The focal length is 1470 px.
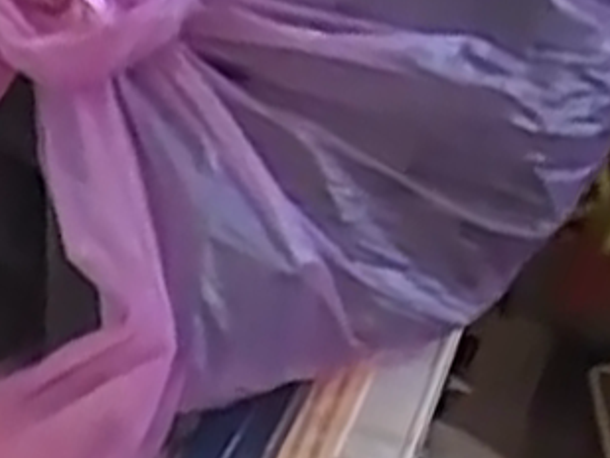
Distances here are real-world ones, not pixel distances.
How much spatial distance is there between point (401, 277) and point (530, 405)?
0.916 meters

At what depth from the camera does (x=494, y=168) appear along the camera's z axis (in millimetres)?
759

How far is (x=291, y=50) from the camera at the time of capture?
726mm

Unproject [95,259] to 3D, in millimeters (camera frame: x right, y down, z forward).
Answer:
(-90, 13, 629)

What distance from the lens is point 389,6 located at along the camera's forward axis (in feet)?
2.472

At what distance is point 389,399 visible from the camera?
748 millimetres

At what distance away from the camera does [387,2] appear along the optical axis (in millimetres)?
755

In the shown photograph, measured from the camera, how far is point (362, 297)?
72.5 cm

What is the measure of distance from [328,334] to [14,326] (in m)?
0.158

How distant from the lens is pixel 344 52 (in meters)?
0.734

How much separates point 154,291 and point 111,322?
0.094ft

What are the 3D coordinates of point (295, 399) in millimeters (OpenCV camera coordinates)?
(-5, 85, 735)

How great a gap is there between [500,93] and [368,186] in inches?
3.08

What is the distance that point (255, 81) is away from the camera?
2.373ft

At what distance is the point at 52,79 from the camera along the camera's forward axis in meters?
0.670

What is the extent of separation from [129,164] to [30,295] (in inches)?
3.74

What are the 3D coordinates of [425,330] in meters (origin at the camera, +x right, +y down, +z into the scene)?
(0.059, 0.051, 0.744)

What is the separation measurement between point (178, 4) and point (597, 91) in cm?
22.6
